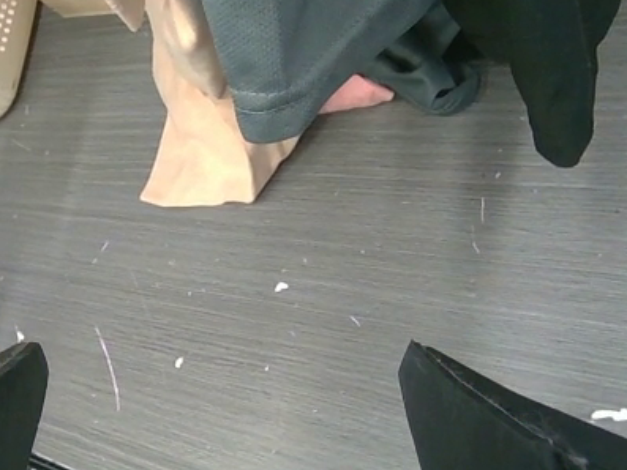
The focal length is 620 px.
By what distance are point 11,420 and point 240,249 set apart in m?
0.38

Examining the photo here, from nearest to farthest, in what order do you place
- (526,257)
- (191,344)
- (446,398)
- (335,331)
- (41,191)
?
(446,398), (526,257), (335,331), (191,344), (41,191)

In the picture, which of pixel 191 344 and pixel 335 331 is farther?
pixel 191 344

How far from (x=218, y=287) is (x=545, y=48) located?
33.6 centimetres

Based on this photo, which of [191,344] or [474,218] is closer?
[474,218]

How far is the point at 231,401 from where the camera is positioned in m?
0.47

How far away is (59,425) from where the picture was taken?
1.718 ft

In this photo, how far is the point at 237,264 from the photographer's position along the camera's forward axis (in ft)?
1.63

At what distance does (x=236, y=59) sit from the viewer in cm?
18.9

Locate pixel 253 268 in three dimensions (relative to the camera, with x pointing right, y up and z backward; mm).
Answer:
(-48, -27, -490)

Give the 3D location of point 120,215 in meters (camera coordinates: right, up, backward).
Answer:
(-0.177, 0.018, -0.555)

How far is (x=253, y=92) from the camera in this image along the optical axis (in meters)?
0.20

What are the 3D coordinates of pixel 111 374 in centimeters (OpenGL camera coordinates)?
(-17.6, -12.2, -51.6)

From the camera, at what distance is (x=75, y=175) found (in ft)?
1.94

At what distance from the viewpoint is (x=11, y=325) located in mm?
574

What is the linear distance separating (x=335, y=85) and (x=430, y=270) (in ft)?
0.80

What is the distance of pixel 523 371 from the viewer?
0.40m

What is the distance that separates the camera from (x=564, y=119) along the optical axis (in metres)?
0.24

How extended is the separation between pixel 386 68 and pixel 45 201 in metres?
0.36

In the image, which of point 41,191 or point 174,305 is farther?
point 41,191

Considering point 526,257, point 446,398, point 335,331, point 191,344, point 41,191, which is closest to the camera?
point 446,398

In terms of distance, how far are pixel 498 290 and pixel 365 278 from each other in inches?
3.52

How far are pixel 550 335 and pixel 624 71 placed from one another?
174mm
